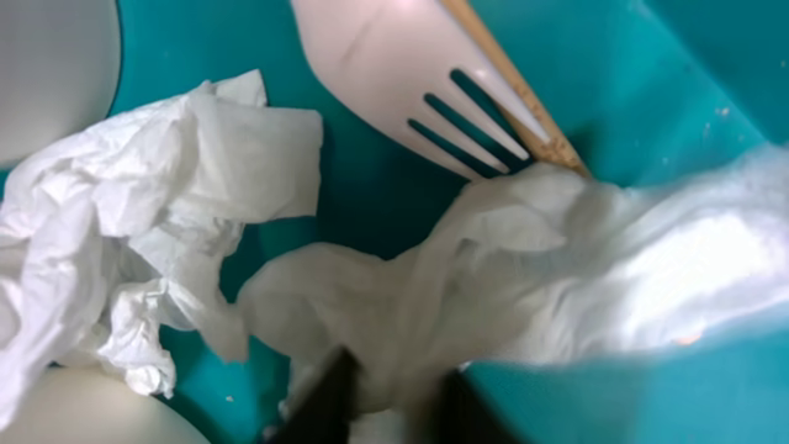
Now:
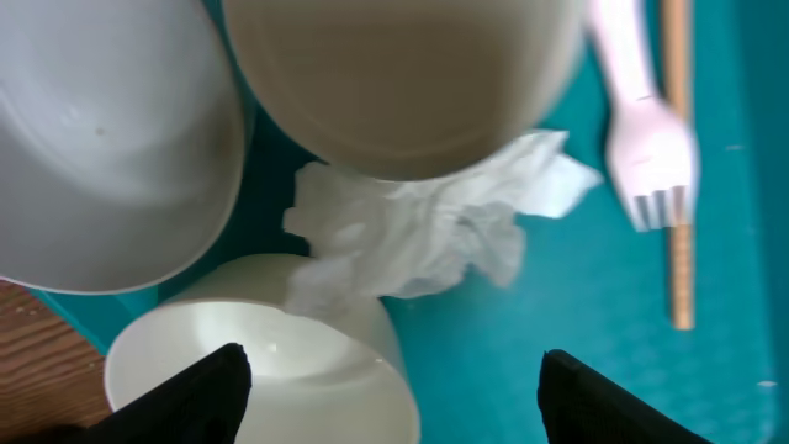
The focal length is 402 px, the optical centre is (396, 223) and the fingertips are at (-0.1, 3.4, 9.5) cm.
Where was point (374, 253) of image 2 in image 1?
out of view
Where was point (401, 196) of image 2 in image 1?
out of view
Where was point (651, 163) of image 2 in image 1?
[372, 43]
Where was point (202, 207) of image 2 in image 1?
out of view
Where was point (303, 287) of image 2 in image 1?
out of view
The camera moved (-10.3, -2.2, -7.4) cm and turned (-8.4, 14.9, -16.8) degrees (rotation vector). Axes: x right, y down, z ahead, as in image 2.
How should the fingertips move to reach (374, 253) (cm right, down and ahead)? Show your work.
In image 1: out of view, so can't triangulate
Depth ≈ 13.0 cm
Right of the camera = (x - centre x) × depth / focal length = (374 - 396) × 13.0 / 402 = -0.7 cm
Down from the camera = (y - centre y) × depth / focal length = (253 - 223) × 13.0 / 402 = 1.0 cm
Offset = (right, down, depth) - fingertips = (-0.7, 1.0, 13.0) - (-0.1, 3.4, 9.5) = (-0.6, -2.4, 3.5) cm
Between the fingers? no
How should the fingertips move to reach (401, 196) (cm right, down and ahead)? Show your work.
In image 1: out of view, so can't triangulate
Depth ≈ 13.1 cm
Right of the camera = (x - centre x) × depth / focal length = (401 - 396) × 13.1 / 402 = 0.2 cm
Down from the camera = (y - centre y) × depth / focal length = (196 - 223) × 13.1 / 402 = -0.9 cm
Offset = (right, down, depth) - fingertips = (0.2, -0.9, 13.1) - (-0.1, 3.4, 9.5) = (0.3, -4.3, 3.6) cm
Between the fingers? no
